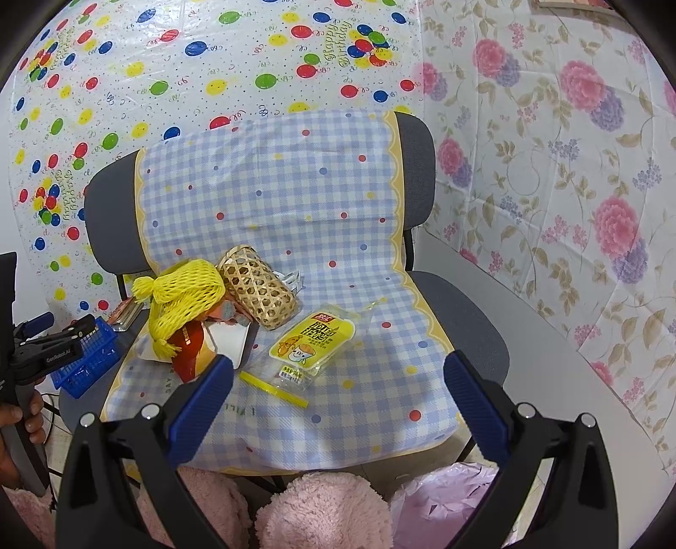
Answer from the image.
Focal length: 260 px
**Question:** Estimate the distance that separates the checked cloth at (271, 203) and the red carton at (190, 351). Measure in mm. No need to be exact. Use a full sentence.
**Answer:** The distance separating the checked cloth at (271, 203) and the red carton at (190, 351) is roughly 309 mm.

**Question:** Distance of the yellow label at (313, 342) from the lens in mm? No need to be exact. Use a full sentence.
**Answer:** The estimated depth of the yellow label at (313, 342) from the camera is 347 mm.

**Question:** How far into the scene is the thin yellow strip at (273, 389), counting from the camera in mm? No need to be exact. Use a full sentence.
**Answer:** From where the picture was taken, the thin yellow strip at (273, 389) is about 305 mm away.

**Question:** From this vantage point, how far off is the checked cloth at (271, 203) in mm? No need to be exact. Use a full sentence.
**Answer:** Relative to the camera, the checked cloth at (271, 203) sits at a depth of 481 mm.

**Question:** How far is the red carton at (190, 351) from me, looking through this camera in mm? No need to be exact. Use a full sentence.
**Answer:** The red carton at (190, 351) lies at roughly 339 mm from the camera.

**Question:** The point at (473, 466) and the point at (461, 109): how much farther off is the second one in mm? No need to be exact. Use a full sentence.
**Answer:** The point at (461, 109) sits deeper in the scene than the point at (473, 466), by 173 mm.

